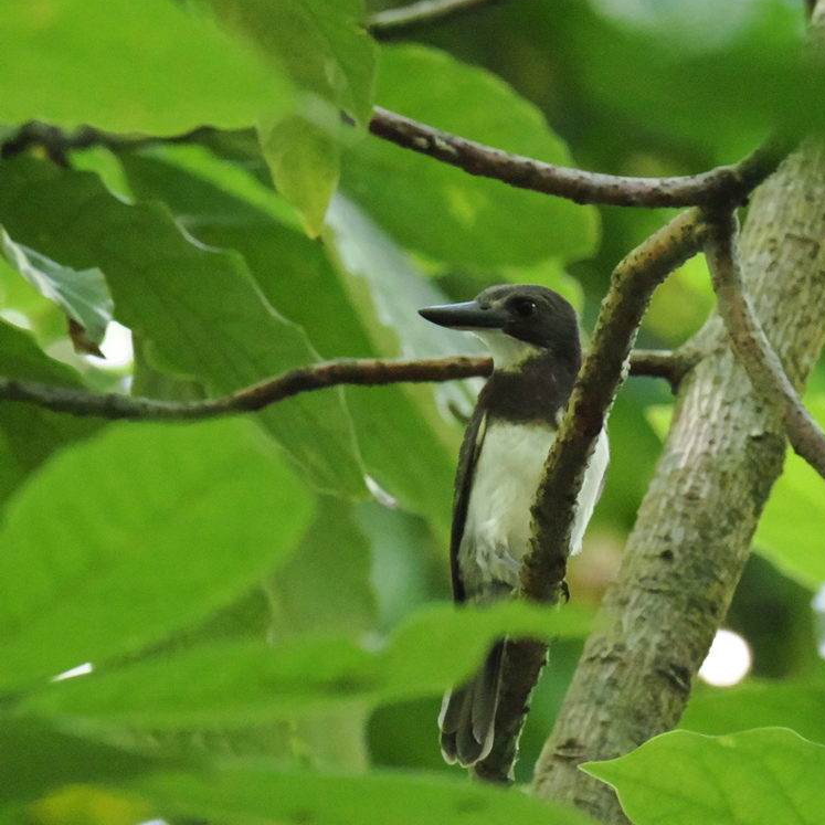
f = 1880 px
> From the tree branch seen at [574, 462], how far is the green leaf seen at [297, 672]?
0.284 meters
